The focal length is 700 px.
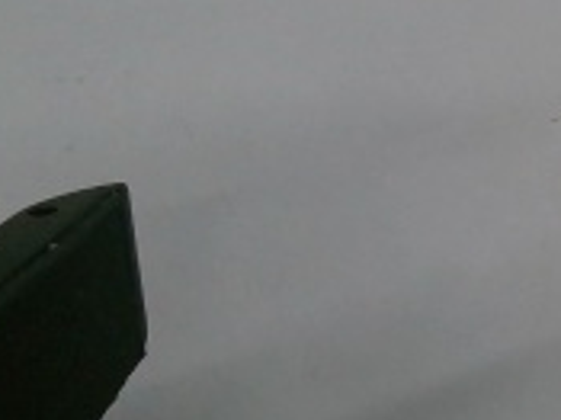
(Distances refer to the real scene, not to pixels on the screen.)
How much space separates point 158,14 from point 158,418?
0.08 metres

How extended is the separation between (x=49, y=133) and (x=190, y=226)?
1.21 inches

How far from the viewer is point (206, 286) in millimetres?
128

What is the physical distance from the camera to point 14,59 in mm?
144

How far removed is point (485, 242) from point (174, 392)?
0.07 m

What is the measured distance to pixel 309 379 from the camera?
0.12 m

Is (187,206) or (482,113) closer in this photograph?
(187,206)

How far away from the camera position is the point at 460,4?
173 millimetres

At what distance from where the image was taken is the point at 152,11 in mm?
155

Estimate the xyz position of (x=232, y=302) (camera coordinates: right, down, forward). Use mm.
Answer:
(-8, 16, 128)

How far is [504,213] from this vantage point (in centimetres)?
14.6

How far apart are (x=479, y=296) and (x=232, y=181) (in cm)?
5.4

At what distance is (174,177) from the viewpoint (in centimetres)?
13.8

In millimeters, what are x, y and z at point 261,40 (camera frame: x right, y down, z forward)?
(-3, -37, 156)

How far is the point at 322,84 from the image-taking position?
0.504ft

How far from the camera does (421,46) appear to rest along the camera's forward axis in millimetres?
164

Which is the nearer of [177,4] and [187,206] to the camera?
[187,206]

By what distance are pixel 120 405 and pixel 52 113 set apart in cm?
5.6

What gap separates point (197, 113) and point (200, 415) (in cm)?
5.9

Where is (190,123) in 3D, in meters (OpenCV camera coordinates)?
(-0.017, -0.017, 0.144)
